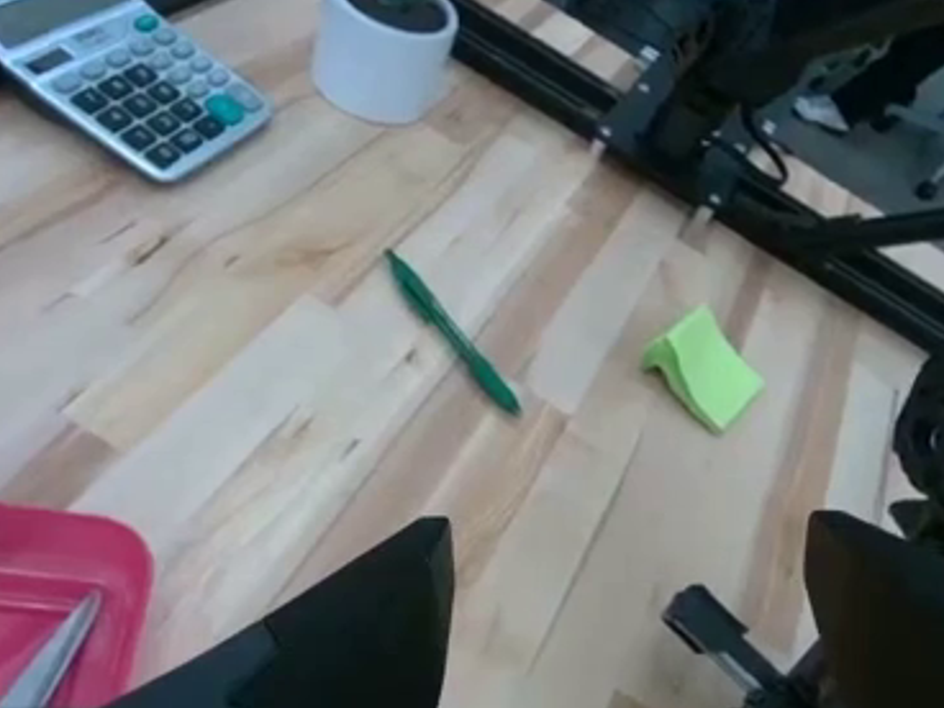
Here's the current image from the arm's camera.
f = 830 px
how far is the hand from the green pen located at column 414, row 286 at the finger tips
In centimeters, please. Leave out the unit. 44.5
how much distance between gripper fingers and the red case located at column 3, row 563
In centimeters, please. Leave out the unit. 33.3
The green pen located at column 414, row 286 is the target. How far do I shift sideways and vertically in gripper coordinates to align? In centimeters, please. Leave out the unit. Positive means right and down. -9.8, 5.4
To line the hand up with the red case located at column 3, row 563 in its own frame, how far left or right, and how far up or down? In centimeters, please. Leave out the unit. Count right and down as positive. -23.6, 12.2
